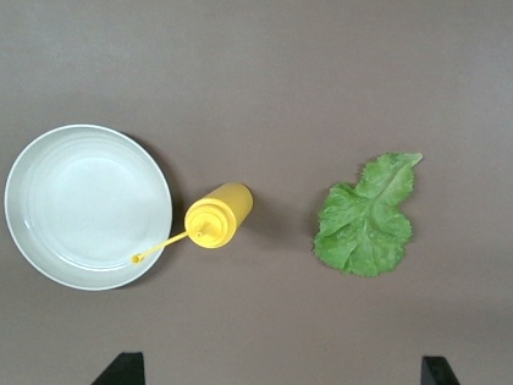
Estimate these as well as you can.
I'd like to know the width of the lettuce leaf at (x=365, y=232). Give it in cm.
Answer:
9.7 centimetres
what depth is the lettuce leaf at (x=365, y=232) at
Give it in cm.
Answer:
57.3 centimetres
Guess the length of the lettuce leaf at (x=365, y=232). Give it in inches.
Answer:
5.5 inches
